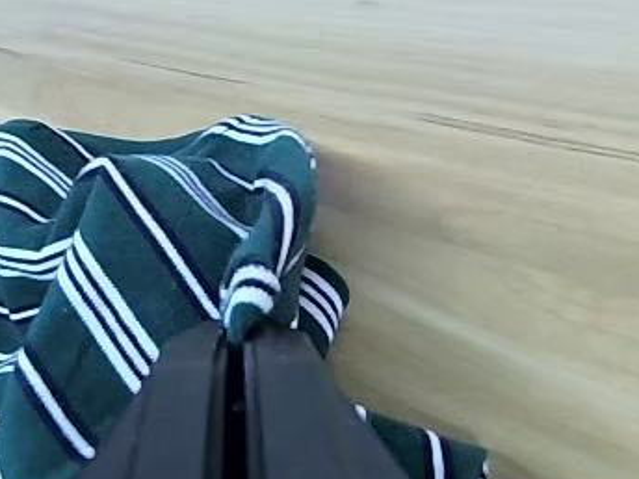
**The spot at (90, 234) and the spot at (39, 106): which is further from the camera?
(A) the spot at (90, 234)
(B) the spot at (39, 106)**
(B)

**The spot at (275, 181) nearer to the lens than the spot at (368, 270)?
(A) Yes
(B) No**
(A)

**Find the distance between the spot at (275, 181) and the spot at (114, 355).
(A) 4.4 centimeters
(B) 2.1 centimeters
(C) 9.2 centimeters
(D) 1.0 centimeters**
(A)

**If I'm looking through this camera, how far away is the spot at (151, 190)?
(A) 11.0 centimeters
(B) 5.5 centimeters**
(A)

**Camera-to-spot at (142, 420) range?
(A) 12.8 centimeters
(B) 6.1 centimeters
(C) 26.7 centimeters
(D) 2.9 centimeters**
(B)

